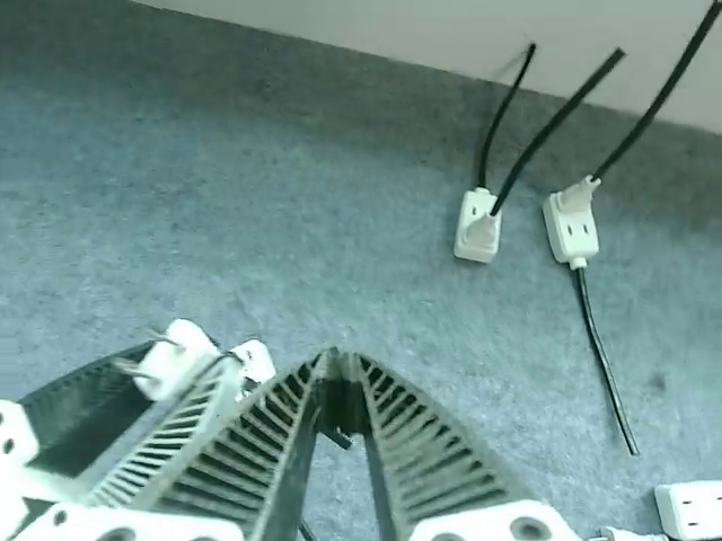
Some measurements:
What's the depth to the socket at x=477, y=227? The socket at x=477, y=227 has a depth from the camera of 36.6 centimetres.
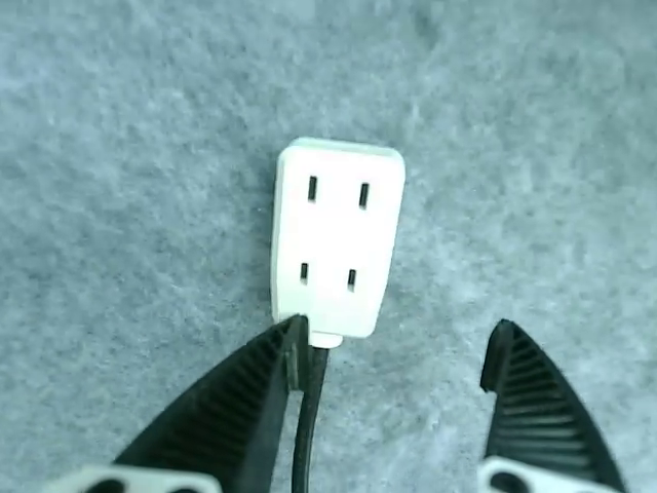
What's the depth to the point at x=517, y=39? The point at x=517, y=39 has a depth from the camera of 11.6 centimetres.
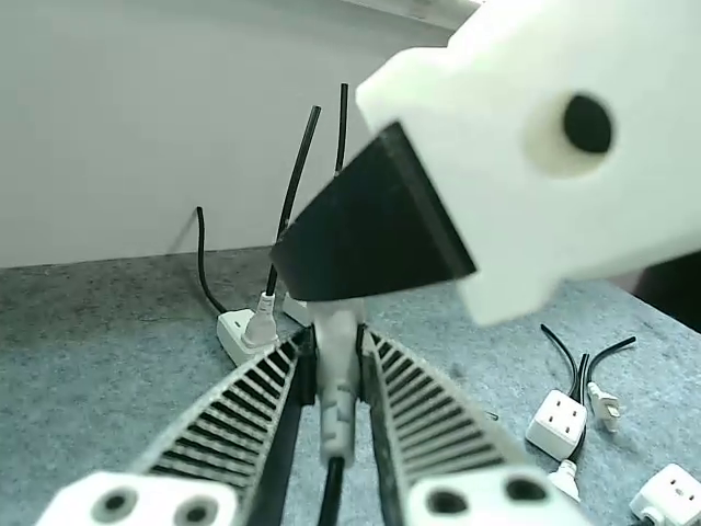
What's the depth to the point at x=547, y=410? The point at x=547, y=410 has a depth from the camera of 38.0 centimetres.
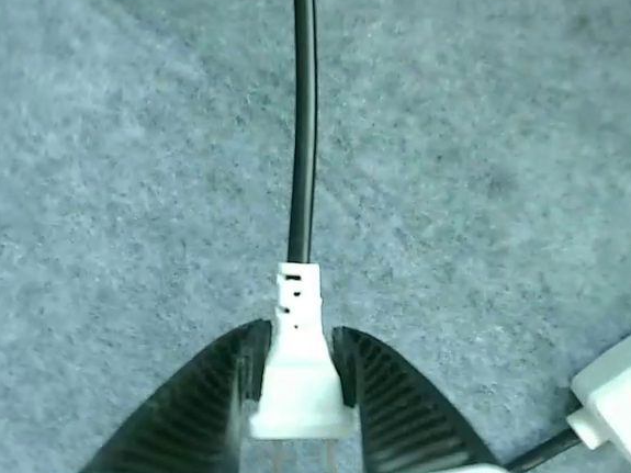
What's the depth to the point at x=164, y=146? The point at x=164, y=146 has a depth from the camera of 17.2 centimetres.
